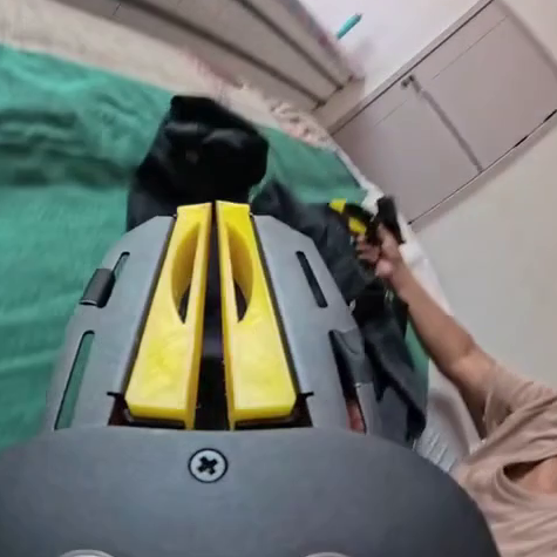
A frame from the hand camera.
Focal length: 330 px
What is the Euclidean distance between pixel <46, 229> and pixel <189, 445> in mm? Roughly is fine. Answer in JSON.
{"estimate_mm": 309}
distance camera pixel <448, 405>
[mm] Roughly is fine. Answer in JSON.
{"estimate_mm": 861}
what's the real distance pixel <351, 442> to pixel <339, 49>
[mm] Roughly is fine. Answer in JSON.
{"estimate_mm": 2847}
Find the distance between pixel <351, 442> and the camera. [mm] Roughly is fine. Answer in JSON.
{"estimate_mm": 59}
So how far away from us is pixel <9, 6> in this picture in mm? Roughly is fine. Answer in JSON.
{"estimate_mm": 293}
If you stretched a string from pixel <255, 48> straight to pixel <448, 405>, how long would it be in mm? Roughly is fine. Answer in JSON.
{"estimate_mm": 1982}
